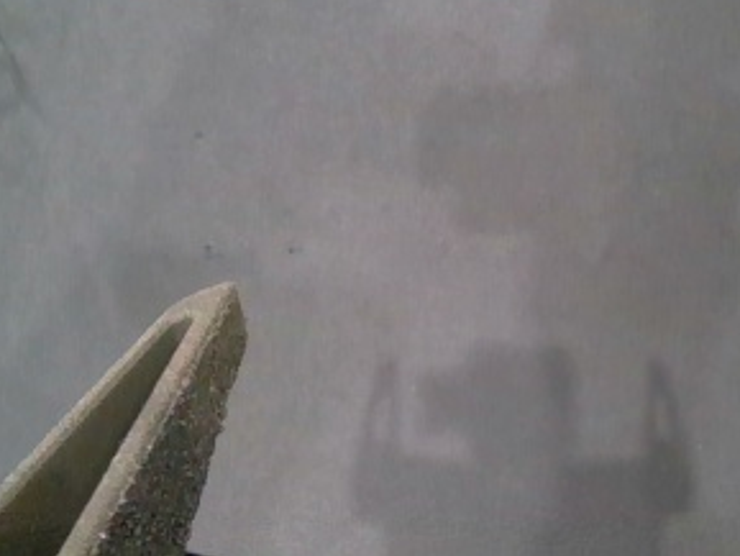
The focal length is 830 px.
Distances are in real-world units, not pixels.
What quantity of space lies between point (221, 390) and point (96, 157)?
0.826 ft

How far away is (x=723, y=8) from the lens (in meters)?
0.320

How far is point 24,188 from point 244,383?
11.6cm

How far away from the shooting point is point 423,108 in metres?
0.333

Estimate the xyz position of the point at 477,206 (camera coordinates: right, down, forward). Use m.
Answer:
(0.043, -0.028, 0.328)

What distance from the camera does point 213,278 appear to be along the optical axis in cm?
34.1

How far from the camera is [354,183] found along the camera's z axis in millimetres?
335

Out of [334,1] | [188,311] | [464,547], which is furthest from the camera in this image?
[334,1]

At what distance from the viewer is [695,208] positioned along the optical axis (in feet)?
1.037

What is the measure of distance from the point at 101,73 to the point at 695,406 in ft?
0.881

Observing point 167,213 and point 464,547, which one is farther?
point 167,213

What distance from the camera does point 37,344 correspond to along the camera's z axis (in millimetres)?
349

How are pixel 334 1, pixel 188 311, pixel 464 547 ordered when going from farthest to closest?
pixel 334 1
pixel 464 547
pixel 188 311

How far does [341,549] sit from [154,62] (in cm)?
20.6

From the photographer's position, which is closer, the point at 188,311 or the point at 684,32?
the point at 188,311

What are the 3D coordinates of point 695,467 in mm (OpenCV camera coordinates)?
(128, 75, 309)

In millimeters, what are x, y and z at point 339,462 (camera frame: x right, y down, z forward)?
(-11, 73, 329)

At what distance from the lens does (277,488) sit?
332 millimetres

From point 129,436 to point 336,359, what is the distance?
0.773 ft

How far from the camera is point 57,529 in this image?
0.092 m

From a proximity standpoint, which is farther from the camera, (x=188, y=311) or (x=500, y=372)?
(x=500, y=372)

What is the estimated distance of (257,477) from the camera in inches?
13.13

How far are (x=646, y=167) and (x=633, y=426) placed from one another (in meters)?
0.102
